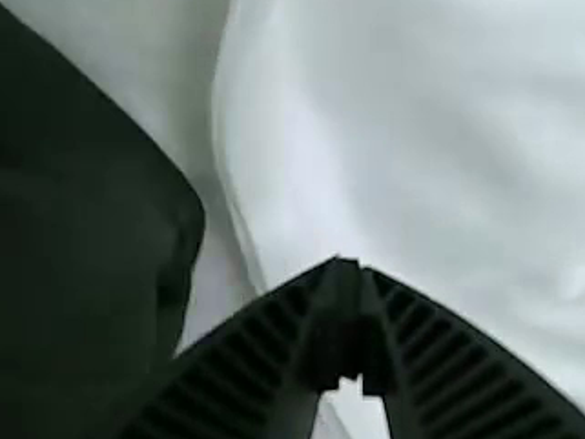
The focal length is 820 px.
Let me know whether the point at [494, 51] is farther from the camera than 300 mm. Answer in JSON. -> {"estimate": false}
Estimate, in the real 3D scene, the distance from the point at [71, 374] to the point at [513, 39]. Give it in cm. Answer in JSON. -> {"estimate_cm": 10.2}
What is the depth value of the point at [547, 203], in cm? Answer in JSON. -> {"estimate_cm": 16.2}
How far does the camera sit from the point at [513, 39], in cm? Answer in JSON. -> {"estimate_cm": 14.3}
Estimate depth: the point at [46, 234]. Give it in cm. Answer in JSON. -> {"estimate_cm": 14.4}
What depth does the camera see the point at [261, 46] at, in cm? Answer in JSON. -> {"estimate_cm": 14.9}
